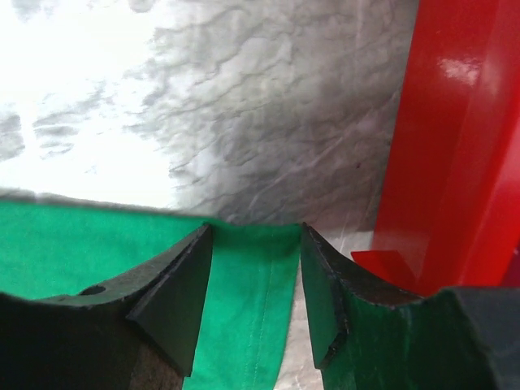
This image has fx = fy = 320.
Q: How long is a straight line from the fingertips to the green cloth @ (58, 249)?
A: roughly 9.1 cm
